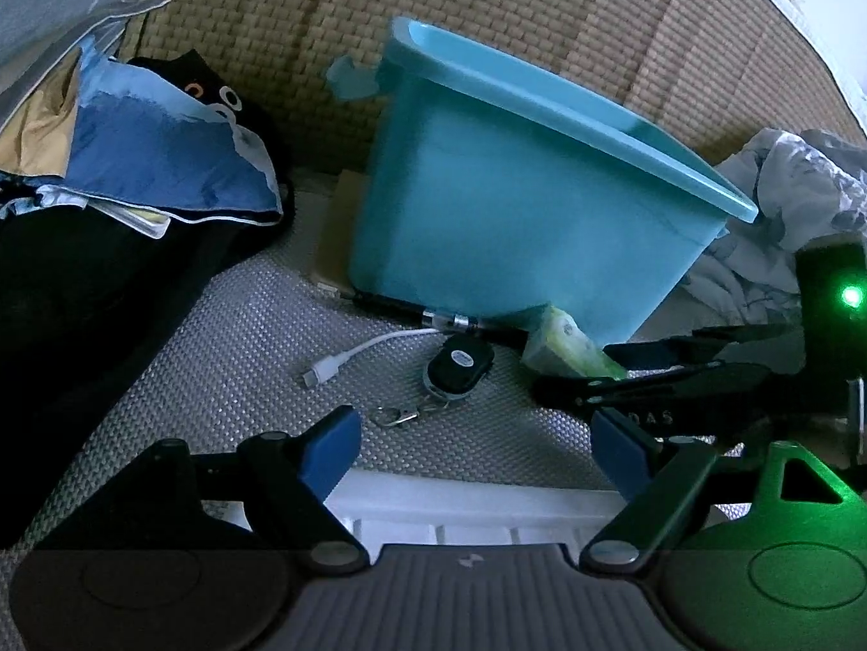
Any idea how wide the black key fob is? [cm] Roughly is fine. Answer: about 3 centimeters
